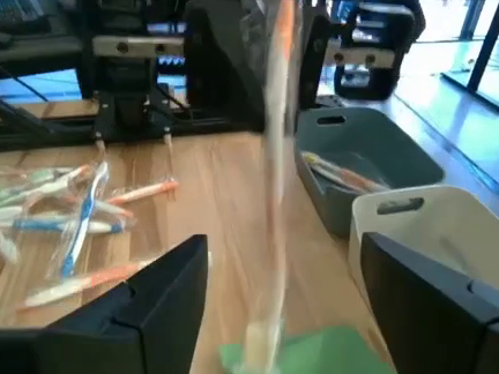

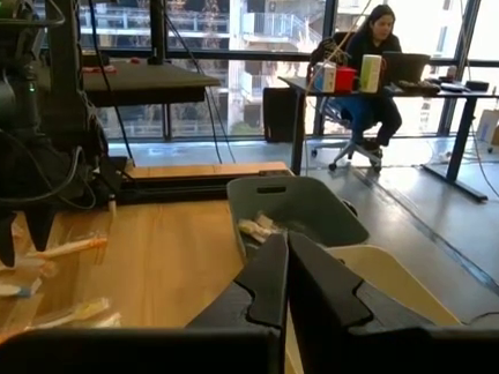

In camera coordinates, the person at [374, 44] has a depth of 252 cm.
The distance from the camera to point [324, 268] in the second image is 8 cm.
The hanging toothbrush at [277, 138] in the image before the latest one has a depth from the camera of 14 cm.
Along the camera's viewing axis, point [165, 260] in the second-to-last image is 9 cm out.
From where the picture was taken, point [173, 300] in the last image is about 42 cm away.
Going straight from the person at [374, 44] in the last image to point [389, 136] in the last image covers 81 cm.
